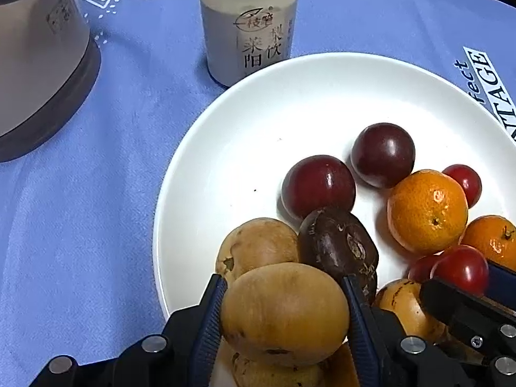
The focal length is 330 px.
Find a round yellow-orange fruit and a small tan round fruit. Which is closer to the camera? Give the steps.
Round yellow-orange fruit: pixel (428, 206), depth ~ 15.5 cm
Small tan round fruit: pixel (284, 314), depth ~ 9.0 cm
Depths: 9.0 < 15.5
Closer: small tan round fruit
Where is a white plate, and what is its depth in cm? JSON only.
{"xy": [305, 106], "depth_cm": 21.5}
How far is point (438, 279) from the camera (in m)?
0.125
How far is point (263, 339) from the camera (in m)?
0.092
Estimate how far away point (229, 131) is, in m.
0.191
